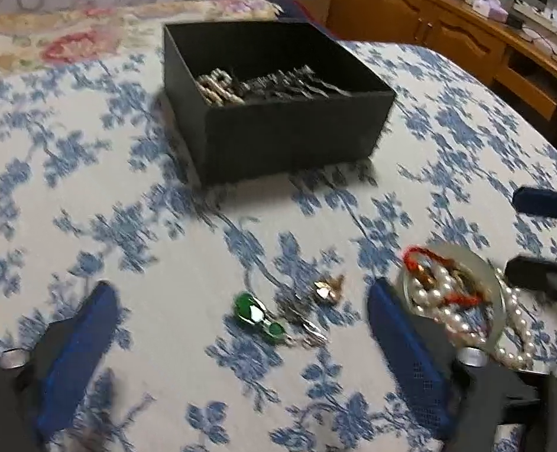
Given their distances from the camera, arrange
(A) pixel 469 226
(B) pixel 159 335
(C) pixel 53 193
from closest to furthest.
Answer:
(B) pixel 159 335 → (C) pixel 53 193 → (A) pixel 469 226

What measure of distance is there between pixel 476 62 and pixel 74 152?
146.6cm

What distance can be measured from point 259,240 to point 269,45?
0.599 ft

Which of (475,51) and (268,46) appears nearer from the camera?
(268,46)

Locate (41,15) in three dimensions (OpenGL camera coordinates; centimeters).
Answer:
(-85.7, 75.5, -95.3)

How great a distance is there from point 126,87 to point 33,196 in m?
0.13

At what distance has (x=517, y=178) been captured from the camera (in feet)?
0.96

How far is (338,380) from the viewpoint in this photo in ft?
0.50

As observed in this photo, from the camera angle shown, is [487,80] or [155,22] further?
[487,80]

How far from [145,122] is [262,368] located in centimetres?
18.7

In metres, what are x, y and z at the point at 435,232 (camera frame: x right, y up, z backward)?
(0.104, -0.006, -0.225)

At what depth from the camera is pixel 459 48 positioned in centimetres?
122.1

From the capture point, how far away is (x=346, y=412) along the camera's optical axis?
14.4 centimetres

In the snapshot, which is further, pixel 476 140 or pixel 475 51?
pixel 475 51

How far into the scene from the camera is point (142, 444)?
0.12 metres

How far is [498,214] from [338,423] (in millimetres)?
205

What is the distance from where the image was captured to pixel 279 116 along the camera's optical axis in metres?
0.19

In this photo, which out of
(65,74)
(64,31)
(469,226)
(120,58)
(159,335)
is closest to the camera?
(159,335)

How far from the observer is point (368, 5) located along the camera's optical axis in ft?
5.03

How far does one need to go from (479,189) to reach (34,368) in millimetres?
305

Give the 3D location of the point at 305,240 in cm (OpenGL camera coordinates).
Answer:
(1.5, -0.8, -20.2)

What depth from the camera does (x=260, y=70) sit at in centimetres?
29.5

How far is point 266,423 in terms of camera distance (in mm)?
136
